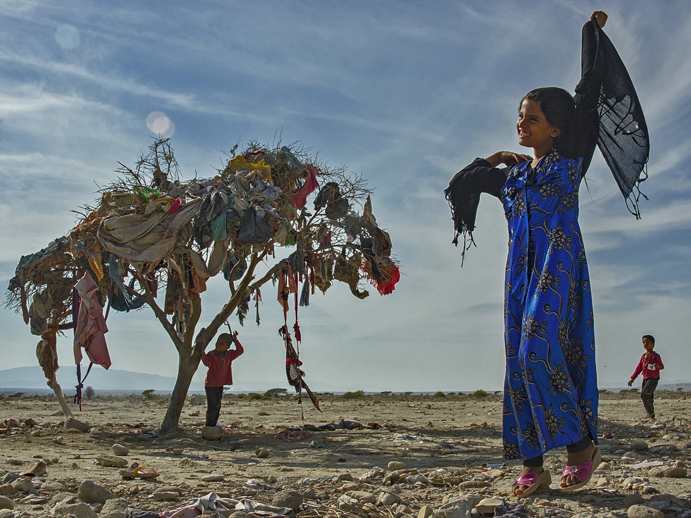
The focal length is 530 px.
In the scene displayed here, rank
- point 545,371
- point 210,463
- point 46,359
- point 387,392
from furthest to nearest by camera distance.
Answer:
point 387,392 → point 46,359 → point 210,463 → point 545,371

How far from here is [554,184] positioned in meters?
3.02

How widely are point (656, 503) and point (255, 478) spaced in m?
3.21

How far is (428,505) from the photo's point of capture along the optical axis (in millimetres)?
3023

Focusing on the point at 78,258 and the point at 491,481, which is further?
the point at 78,258

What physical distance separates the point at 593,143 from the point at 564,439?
1796 mm

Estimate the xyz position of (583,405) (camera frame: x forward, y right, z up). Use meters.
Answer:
(2.77, 1.27, -0.78)

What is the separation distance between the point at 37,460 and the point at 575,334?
5.04m

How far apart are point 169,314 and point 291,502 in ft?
24.9

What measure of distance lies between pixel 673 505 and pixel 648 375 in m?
7.92

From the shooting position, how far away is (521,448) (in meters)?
2.88

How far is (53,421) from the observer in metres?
12.1

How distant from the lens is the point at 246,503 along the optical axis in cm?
307

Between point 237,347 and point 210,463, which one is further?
point 237,347

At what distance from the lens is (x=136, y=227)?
790cm

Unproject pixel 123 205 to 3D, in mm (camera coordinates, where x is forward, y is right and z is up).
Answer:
(8592, -3572, 861)

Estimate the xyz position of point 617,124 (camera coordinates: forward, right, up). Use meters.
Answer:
(3.24, 1.70, 0.84)

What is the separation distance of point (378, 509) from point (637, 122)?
2785 mm

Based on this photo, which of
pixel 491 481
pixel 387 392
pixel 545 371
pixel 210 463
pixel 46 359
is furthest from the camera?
pixel 387 392

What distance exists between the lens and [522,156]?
3.46 metres

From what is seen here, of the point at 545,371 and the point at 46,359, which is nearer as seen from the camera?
the point at 545,371

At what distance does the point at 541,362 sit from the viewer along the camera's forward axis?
2715 millimetres

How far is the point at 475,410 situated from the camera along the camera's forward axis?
49.5 ft
